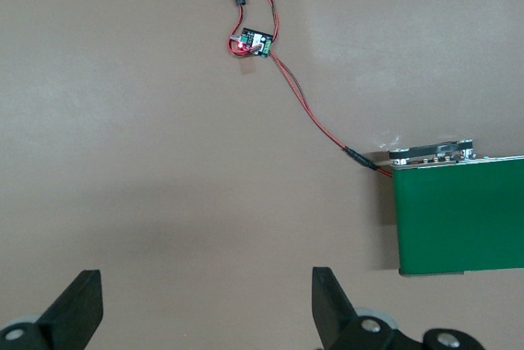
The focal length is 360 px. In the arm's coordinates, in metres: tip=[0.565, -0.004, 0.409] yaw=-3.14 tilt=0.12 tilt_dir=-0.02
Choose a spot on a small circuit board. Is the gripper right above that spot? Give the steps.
Small circuit board: pixel (252, 38)
Spot straight below the gripper: (258, 158)
Error right in the image ≈ -0.007 m
Error up in the image ≈ 0.188 m
Image right, in the arm's axes = (cos(yaw), sin(yaw)) = (cos(-3.14), sin(-3.14)) = (-1.000, -0.002)
Image up, in the arm's axes = (-sin(yaw), cos(yaw)) = (0.002, -1.000)
Move = error right · image right + error up · image up = -0.007 · (-1.000, -0.002) + 0.188 · (0.002, -1.000) = (0.007, -0.188) m
New position = tip + move = (0.565, -0.004) + (0.007, -0.188) = (0.572, -0.192) m
Distance to move = √(0.007² + (-0.188)²) = 0.188 m
Lined up (within 0.02 m)? 0.188 ≥ 0.02, so no
